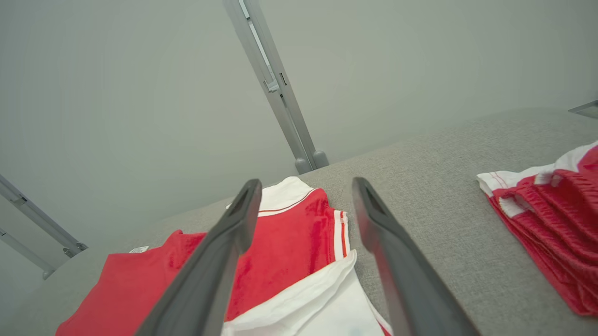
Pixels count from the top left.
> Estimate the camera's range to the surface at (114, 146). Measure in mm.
628 millimetres.
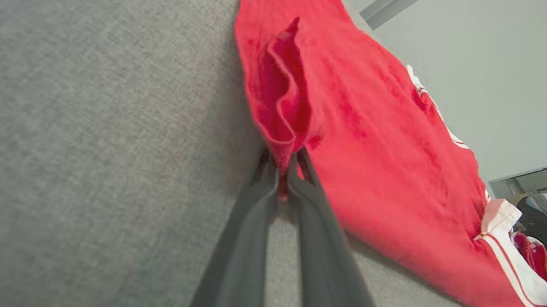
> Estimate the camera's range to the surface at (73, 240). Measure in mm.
76 millimetres.
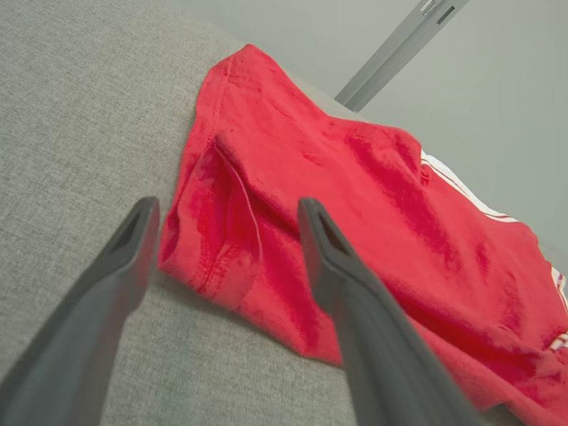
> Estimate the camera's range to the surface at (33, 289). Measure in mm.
106 millimetres.
